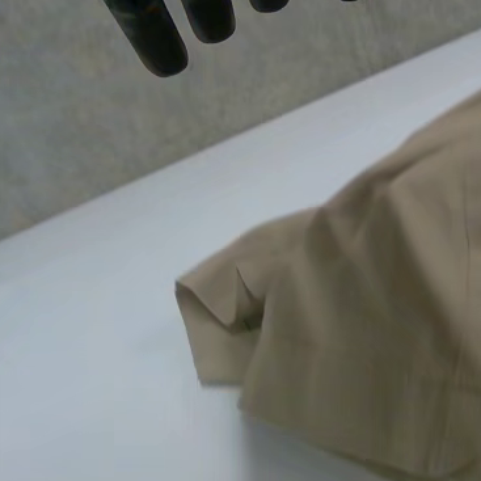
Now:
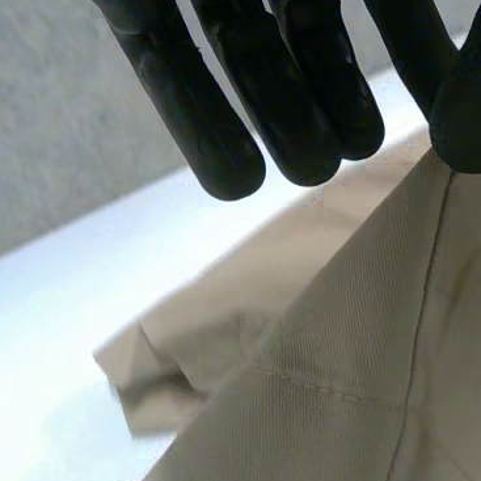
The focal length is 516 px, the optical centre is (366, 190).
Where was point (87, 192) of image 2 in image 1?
[174, 140]
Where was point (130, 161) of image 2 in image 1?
[216, 112]
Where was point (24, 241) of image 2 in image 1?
[115, 185]
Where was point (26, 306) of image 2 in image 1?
[113, 245]
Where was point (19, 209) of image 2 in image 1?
[111, 153]
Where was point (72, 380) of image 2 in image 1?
[149, 321]
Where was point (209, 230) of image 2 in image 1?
[290, 181]
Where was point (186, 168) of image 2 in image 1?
[270, 121]
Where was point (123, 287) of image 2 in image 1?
[203, 234]
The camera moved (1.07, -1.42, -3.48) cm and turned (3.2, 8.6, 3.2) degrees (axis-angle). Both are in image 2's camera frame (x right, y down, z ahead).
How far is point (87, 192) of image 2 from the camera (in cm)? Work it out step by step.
Same point in image 1: (174, 140)
Lens distortion: small
With the camera's turn undone = (174, 140) rotated by (-3.2, -8.6, -3.2) degrees = (79, 180)
Parallax in y = 180 − 192 = -12 px
Pixels from centre = 180 − 190 = -10 px
Depth = (focal length × move down − pixels from centre × move ahead) ÷ parallax = (516 × (-1.42) − (-10) × (-3.48)) ÷ (-12) = (-732.72 − 34.8) ÷ (-12) = -767.52 ÷ (-12) = 64.0 cm
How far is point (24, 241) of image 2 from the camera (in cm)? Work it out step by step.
Same point in image 1: (115, 185)
Lens distortion: too large to triangulate
Estimated depth ≈ 62.3 cm
